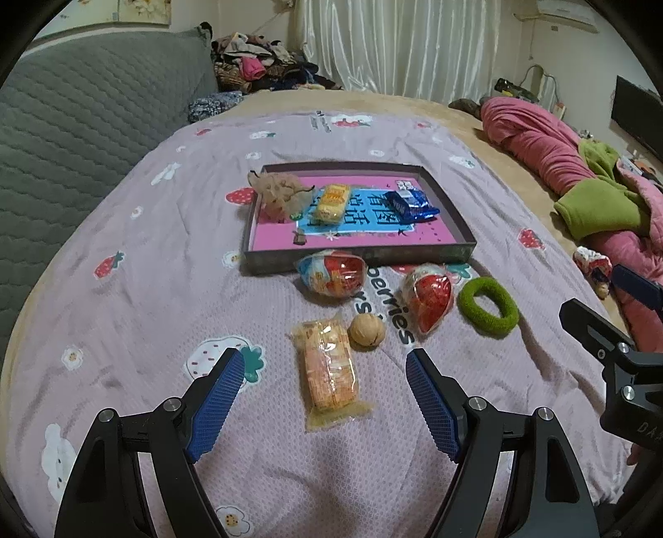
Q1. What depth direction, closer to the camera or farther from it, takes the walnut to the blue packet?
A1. farther

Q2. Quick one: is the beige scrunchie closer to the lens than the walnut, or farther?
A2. farther

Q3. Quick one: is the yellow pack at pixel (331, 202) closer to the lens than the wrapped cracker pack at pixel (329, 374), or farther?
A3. farther

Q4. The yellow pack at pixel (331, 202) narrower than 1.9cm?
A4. no

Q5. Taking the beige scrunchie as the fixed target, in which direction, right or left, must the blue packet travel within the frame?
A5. left

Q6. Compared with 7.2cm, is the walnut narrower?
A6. yes

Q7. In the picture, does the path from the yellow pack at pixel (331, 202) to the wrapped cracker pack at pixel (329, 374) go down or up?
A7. down

